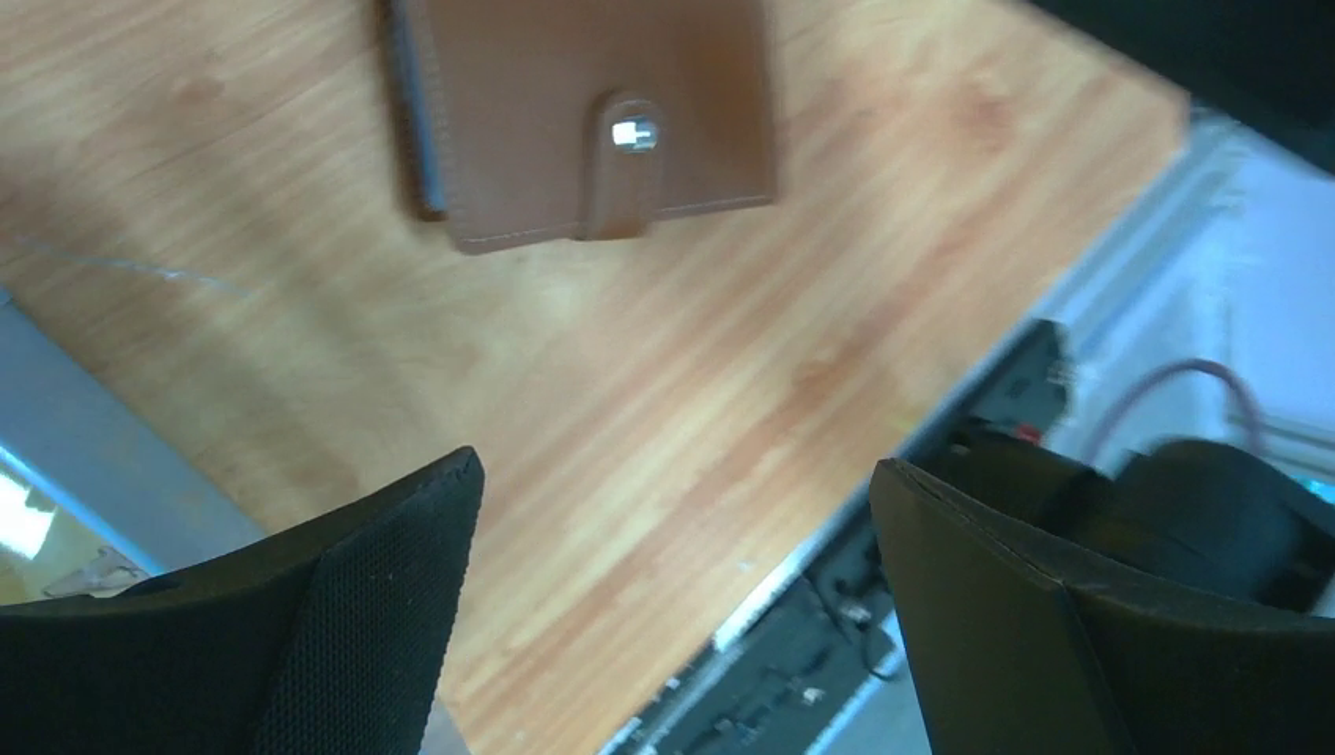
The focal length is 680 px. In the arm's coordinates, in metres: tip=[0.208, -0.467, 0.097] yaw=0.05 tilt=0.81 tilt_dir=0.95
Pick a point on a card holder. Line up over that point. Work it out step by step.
Card holder: pixel (586, 110)
Where the gripper would land: (533, 381)
Error right in the image ≈ 0.007 m
Error up in the image ≈ 0.080 m
Image right, in the arm's axes = (cos(yaw), sin(yaw)) = (cos(0.05), sin(0.05)) = (0.999, 0.050)
Image up, in the arm's axes = (-sin(yaw), cos(yaw)) = (-0.050, 0.999)
Move = error right × image right + error up × image up = 0.007 × (0.999, 0.050) + 0.080 × (-0.050, 0.999) = (0.003, 0.080) m
New position = tip + move = (0.208, -0.467) + (0.003, 0.080) = (0.211, -0.387) m
Length of the move = √(0.003² + 0.080²) = 0.080 m
Lined up before the move (within 0.02 m)? 0.080 ≥ 0.02, so no
